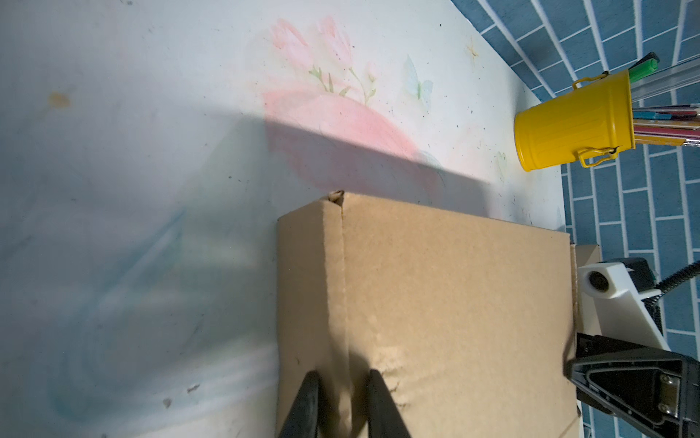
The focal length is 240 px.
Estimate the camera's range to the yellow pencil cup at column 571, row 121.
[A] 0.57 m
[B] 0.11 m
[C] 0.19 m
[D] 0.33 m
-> D
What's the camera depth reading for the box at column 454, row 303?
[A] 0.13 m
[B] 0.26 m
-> A
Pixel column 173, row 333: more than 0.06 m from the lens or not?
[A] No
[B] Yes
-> B
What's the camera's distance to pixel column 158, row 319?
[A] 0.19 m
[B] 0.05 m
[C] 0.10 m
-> C
